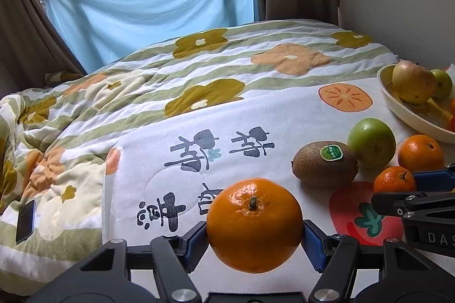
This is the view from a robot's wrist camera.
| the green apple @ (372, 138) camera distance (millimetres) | 221 |
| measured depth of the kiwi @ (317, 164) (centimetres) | 21.8 |
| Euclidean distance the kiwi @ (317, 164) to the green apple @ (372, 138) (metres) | 0.065 |
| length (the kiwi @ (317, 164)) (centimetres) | 6.4 |
